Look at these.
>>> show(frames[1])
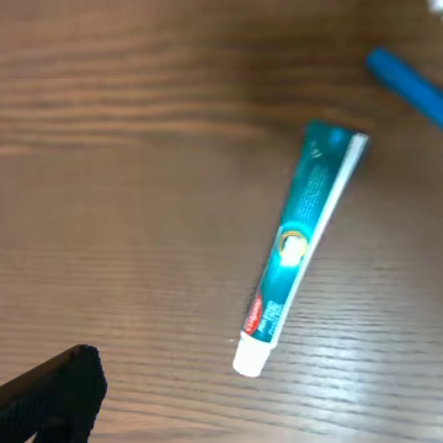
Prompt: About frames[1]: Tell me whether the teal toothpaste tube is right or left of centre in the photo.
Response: right

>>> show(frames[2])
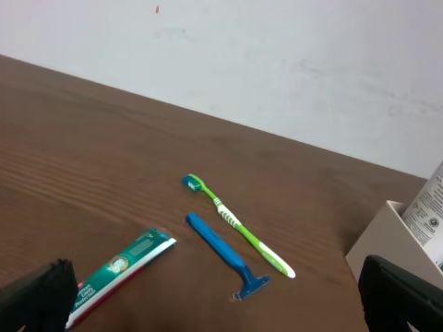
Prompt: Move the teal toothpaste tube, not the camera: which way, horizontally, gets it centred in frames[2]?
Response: right

